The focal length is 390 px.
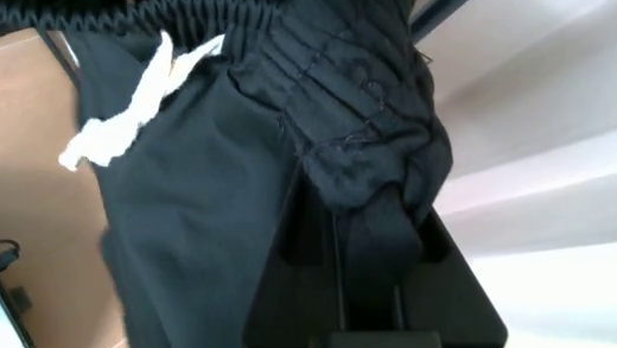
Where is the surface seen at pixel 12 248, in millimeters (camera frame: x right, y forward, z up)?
(-579, 763, -146)

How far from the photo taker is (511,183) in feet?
1.94

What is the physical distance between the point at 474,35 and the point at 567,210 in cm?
28.6

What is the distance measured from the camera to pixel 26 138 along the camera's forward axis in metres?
1.02

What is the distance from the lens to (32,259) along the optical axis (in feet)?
3.10

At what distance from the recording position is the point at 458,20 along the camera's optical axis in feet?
1.76

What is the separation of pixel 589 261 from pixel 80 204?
1.12m

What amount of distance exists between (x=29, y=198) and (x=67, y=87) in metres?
0.33

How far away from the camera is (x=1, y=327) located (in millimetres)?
689

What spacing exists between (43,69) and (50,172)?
0.31 meters

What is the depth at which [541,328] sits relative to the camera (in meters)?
0.70

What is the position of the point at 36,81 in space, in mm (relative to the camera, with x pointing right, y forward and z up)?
(-760, 1071, 259)

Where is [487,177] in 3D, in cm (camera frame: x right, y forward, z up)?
(29.7, 62.7, -0.5)

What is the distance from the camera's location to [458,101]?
1.976 feet

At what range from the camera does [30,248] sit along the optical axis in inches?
37.43

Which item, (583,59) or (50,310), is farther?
(50,310)

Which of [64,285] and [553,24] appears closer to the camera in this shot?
[553,24]

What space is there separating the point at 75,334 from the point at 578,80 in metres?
1.13

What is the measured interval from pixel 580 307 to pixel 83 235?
1098mm

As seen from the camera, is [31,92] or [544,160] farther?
[31,92]

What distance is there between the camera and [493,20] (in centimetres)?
49.3
